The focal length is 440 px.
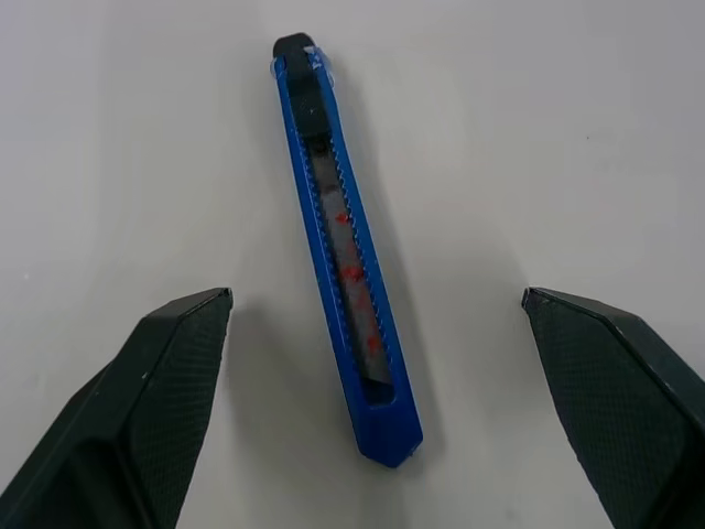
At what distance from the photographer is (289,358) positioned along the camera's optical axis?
0.107 m

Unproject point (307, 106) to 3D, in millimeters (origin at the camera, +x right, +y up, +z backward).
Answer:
(-12, 44, -119)

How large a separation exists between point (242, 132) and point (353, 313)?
68 mm

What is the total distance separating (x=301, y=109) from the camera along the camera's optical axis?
0.391 ft

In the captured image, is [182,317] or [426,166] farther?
[426,166]

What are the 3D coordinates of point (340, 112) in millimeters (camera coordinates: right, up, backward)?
(-4, 47, -132)

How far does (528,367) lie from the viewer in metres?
0.103

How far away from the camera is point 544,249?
0.113 m

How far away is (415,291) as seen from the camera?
0.111 meters

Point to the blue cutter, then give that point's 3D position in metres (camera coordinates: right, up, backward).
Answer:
[347,309], at (-0.001, -0.010, -0.104)

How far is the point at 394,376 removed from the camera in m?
0.098

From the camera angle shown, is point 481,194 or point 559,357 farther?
point 481,194

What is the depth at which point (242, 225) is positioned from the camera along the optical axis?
12.1 centimetres

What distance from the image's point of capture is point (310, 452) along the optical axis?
0.100 m

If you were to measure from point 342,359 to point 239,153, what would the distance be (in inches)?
2.74

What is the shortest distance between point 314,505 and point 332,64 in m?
0.126

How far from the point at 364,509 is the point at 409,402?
0.084 ft
